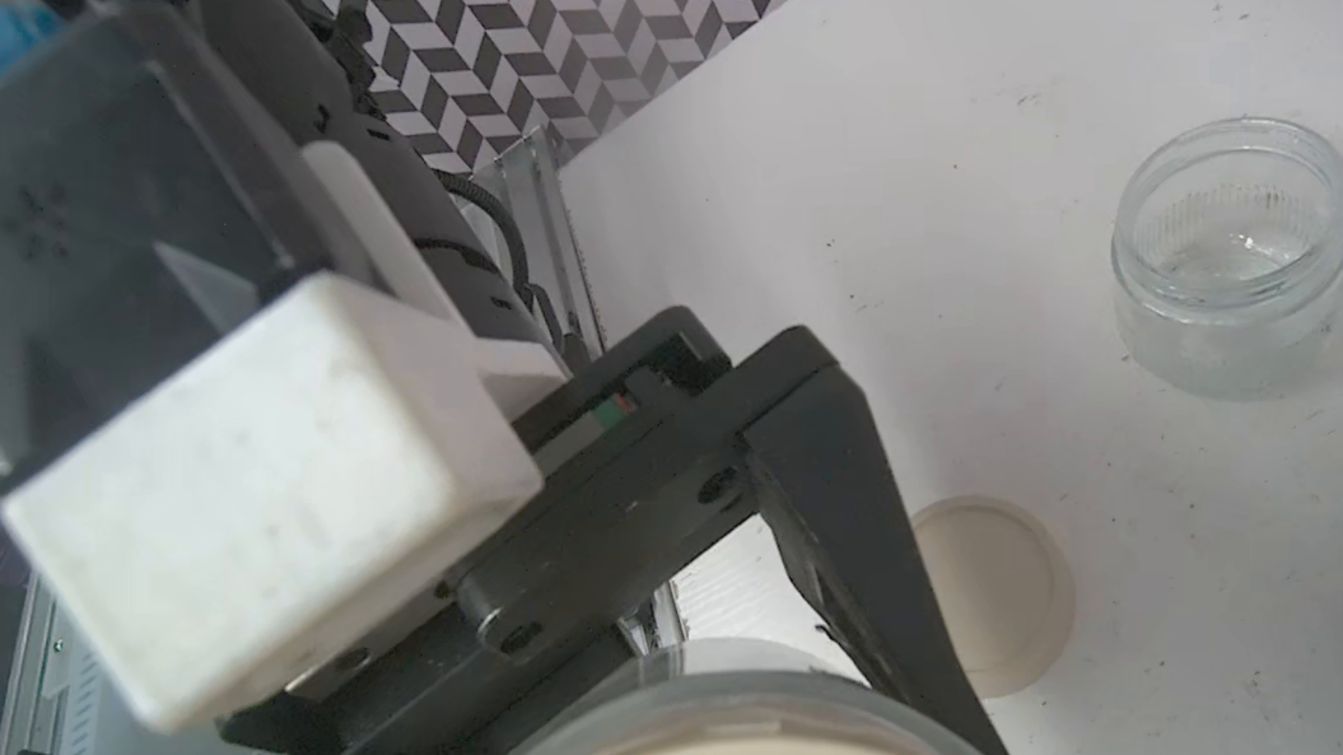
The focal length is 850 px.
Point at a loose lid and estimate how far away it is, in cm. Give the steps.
Location: (994, 595)
Edge pixels: (972, 497), (1037, 680)
Apparent size = √((1037 - 972)² + (680 - 497)²) = 194 px
Real size ≈ 7.9 cm
Depth = focal length × real size / apparent size = 850 × 7.9 / 194 = 34.6 cm
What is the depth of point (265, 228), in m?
0.060
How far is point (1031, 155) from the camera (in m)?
0.451
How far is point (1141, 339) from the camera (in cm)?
36.4
